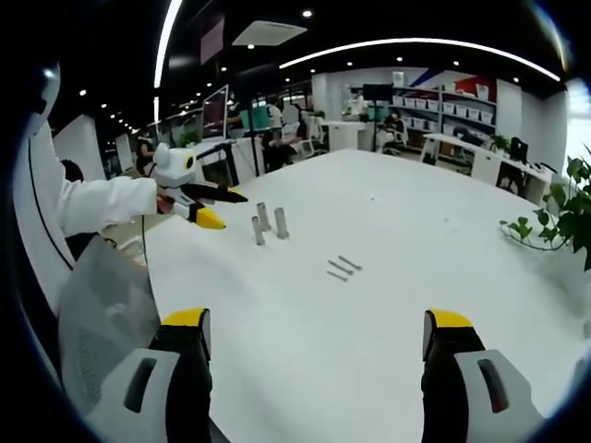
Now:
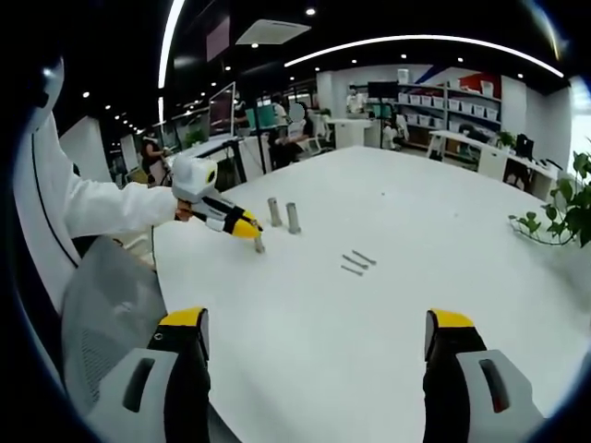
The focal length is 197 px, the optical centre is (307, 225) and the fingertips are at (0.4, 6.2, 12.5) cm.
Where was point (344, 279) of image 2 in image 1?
[331, 284]
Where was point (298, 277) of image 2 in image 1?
[286, 281]
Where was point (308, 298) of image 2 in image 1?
[295, 302]
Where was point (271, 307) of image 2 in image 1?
[259, 310]
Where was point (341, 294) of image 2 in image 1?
[327, 299]
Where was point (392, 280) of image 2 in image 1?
[379, 285]
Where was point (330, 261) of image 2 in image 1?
[317, 266]
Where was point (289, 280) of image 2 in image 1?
[277, 284]
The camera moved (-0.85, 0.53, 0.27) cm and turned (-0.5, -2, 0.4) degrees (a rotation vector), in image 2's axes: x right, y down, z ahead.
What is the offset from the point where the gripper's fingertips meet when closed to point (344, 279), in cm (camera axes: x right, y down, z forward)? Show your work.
Match in image 1: (331, 284)
Lens distortion: small
Without the rotation = (331, 284) rotated by (0.5, 2, -0.4) degrees = (338, 282)
Parallax in x = 338 - 344 = -6 px, too small to triangulate
Depth ~ 29.5 cm
Right of the camera ~ 5.7 cm
Down from the camera ~ 8.3 cm
Offset = (right, down, depth) - fingertips = (5.7, 8.3, 29.5) - (0.4, 6.2, 12.5) = (5.3, 2.1, 17.0) cm
Between the fingers? no
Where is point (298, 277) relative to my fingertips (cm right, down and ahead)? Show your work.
Match in image 1: (286, 281)
Lens distortion: small
Without the rotation = (286, 281) rotated by (0.5, 2, -0.4) degrees = (293, 279)
Parallax in x = 293 - 298 = -5 px, too small to triangulate
Depth ~ 30.9 cm
Right of the camera = (x - centre x) * depth / focal length = (298 - 307) * 30.9 / 197 = -1.4 cm
Down from the camera = (y - centre y) * depth / focal length = (277 - 225) * 30.9 / 197 = 8.2 cm
Offset = (right, down, depth) - fingertips = (-1.4, 8.2, 30.9) - (0.4, 6.2, 12.5) = (-1.8, 2.0, 18.4) cm
Between the fingers? no
